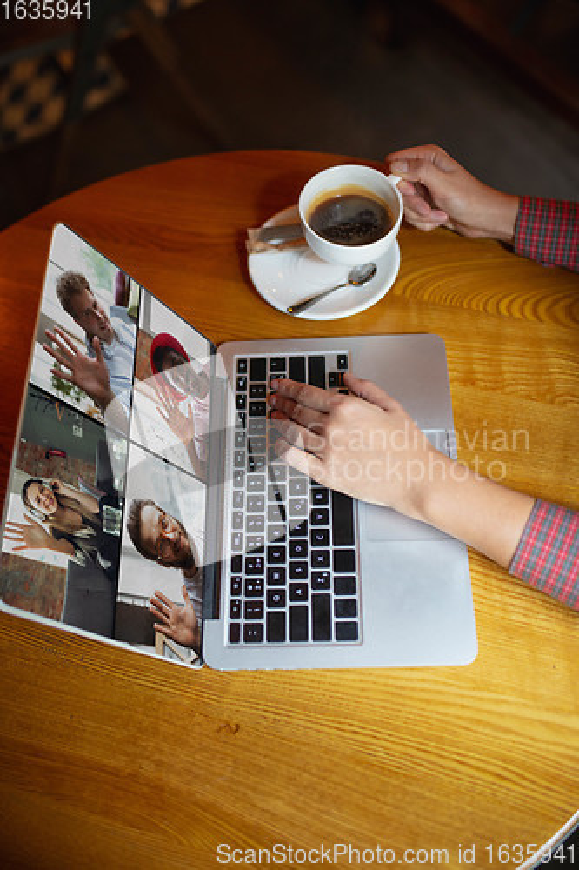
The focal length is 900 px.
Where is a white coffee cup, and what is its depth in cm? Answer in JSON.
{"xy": [339, 188], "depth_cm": 85.7}
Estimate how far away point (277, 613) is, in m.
0.78
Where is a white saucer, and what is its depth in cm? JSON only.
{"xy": [317, 277], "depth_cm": 88.0}
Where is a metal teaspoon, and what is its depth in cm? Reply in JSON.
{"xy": [352, 281], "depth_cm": 87.5}
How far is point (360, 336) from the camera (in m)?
0.87
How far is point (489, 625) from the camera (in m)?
0.77
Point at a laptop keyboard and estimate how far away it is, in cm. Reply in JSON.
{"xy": [286, 524], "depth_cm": 80.6}
